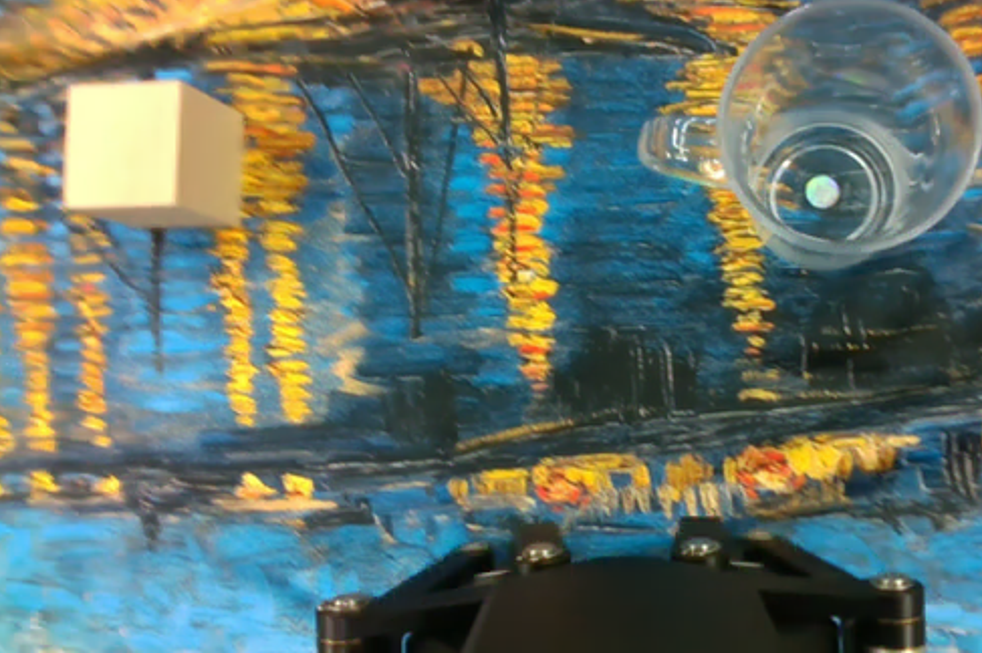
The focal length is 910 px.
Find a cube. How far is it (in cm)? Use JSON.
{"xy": [154, 150], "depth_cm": 43.9}
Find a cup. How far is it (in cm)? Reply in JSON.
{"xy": [847, 125], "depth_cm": 44.4}
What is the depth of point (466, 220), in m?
0.47
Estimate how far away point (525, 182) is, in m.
0.47
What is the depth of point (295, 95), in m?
0.49
